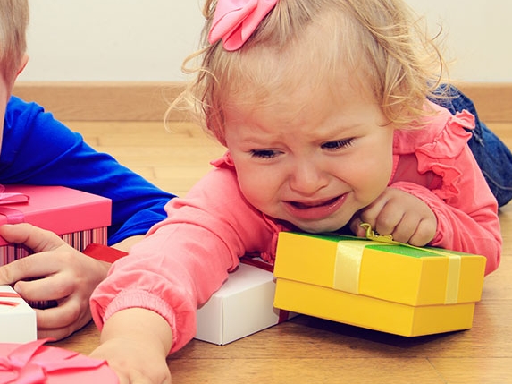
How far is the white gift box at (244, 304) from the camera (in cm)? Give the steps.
Endpoints: (196, 324), (275, 287)
Actual span: about 7.4 cm
Apparent span = sqrt((275 - 196)^2 + (324 - 287)^2) = 87 px
Focal length: about 1080 px
Depth = focal length * actual span / apparent span = 1080 * 7.4 / 87 = 91.9 cm
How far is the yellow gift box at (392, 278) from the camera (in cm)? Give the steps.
Endpoints: (273, 273), (481, 300)
Actual span: about 17.3 cm
Apparent span = sqrt((481 - 273)^2 + (300 - 273)^2) = 210 px
Depth = focal length * actual span / apparent span = 1080 * 17.3 / 210 = 89.0 cm
